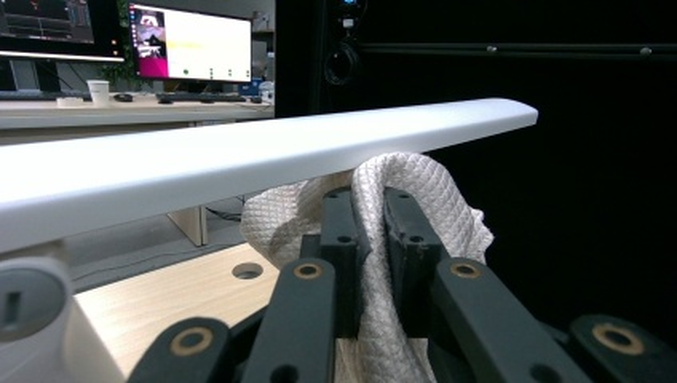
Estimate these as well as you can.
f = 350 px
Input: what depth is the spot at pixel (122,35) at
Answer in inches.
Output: About 67.3 inches.
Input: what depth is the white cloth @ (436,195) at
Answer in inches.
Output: About 4.7 inches.
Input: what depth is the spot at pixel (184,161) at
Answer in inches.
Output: About 3.0 inches.
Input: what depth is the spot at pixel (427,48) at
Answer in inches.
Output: About 48.0 inches.
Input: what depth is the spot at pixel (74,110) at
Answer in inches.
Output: About 51.7 inches.
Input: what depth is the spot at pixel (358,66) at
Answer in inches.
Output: About 56.4 inches.
